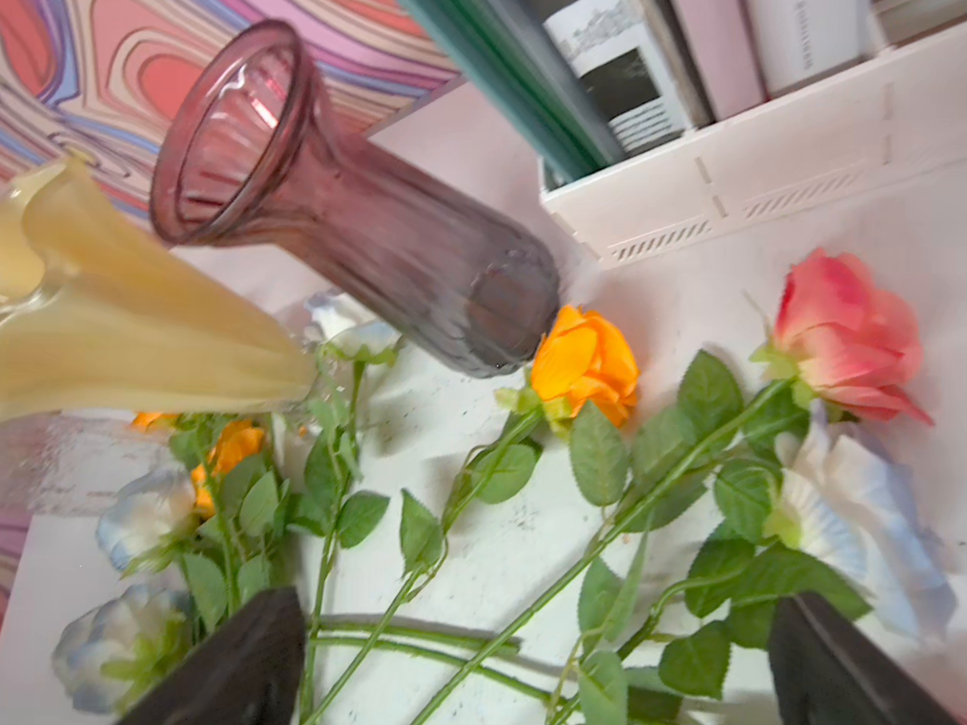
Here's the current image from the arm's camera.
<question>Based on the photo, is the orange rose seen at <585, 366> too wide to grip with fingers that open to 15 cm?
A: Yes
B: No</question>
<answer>B</answer>
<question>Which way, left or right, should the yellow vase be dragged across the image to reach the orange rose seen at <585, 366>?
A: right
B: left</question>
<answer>A</answer>
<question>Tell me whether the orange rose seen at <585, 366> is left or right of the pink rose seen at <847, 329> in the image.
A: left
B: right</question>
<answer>A</answer>
